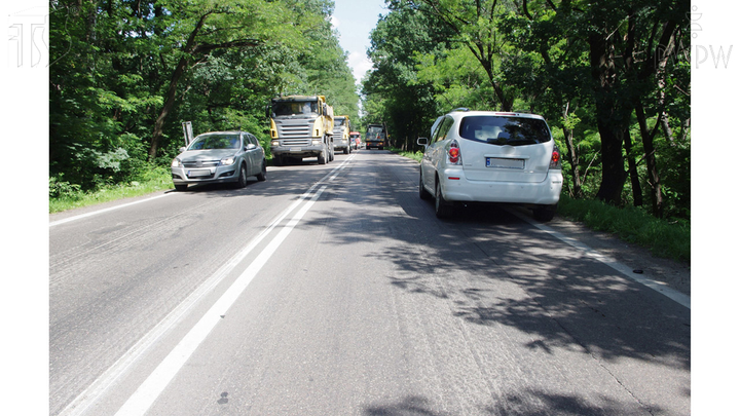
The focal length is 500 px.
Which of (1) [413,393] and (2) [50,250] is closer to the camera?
(1) [413,393]

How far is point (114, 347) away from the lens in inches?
133

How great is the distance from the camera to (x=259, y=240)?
672cm

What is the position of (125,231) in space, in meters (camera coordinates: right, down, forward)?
(-3.73, 0.36, 7.62)

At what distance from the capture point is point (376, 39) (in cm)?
4100

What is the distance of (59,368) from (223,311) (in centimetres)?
120

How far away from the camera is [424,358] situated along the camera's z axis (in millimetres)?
3193

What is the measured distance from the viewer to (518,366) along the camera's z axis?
309 cm

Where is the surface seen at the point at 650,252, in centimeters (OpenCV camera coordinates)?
(331, 52, 589)

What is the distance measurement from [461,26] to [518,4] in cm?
214

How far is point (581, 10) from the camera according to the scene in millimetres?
9359

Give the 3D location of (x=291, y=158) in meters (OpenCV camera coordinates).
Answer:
(-4.64, -2.91, 29.45)

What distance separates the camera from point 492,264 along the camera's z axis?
5445mm

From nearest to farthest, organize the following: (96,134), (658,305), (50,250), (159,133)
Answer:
(658,305), (50,250), (96,134), (159,133)

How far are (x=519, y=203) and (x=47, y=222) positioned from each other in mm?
7378

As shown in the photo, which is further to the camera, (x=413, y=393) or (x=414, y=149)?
(x=414, y=149)

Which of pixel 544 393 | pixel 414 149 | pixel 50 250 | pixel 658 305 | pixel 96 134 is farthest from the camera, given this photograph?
pixel 414 149

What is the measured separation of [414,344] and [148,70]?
21.3 meters

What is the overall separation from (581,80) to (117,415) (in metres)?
9.27

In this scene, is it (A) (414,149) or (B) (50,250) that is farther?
(A) (414,149)

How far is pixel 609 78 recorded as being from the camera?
995 centimetres

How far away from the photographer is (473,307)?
4090 mm

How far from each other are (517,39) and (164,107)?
1382 cm
